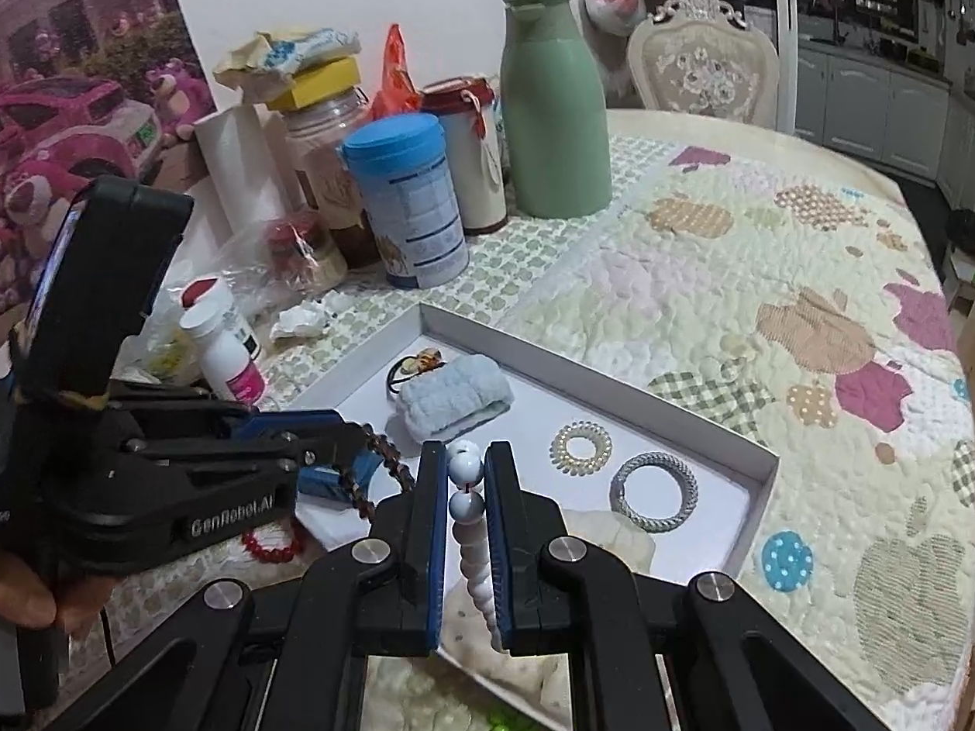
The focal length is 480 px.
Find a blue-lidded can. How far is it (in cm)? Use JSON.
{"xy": [396, 158], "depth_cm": 43.2}
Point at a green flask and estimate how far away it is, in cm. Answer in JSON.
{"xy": [551, 81], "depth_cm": 48.2}
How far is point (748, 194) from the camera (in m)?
0.554
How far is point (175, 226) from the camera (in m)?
0.108
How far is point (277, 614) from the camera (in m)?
0.067
